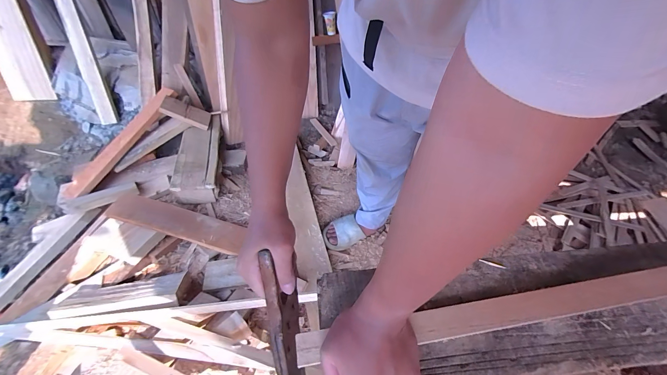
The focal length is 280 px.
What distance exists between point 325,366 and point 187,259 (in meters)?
0.867

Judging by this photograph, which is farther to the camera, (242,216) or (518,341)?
(242,216)

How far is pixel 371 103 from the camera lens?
0.567 meters

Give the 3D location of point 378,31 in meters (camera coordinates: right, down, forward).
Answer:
(0.066, -0.230, 0.413)

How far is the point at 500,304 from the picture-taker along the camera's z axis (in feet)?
1.249

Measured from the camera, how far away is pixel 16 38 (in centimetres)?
137.5

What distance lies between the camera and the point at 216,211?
3.855ft

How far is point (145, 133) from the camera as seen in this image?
4.340 ft

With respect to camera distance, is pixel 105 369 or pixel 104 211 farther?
pixel 104 211

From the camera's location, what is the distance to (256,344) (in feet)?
2.691

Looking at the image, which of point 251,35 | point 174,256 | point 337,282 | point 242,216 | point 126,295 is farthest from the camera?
point 242,216

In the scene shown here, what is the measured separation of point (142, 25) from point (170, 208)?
985 mm

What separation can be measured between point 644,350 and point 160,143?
1626 millimetres

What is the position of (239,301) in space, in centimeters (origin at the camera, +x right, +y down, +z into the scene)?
(-28.3, 34.4, 84.5)

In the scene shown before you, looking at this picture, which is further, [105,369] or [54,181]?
[54,181]

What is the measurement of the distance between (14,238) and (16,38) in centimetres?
97.3

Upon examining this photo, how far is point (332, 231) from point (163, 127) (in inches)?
37.63

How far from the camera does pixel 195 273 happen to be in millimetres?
1005

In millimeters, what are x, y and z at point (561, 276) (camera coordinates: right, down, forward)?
(338, 131, 416)

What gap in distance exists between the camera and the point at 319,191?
1286 mm

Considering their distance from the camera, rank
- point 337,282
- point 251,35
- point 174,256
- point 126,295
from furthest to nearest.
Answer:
point 174,256, point 126,295, point 337,282, point 251,35

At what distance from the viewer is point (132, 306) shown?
859mm

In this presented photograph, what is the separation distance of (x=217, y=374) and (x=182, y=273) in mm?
340
